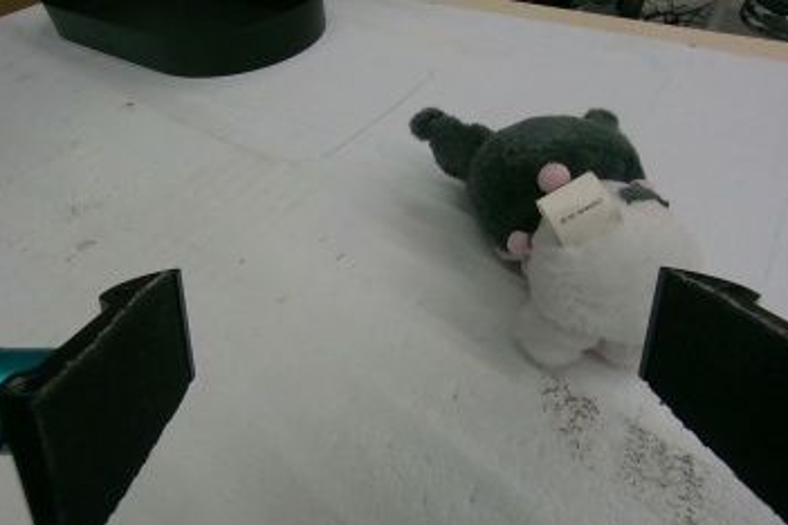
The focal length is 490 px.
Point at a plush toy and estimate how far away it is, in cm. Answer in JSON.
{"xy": [593, 279], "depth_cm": 13.7}
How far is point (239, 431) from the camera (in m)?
0.16
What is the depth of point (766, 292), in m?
0.18
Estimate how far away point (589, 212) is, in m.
0.14
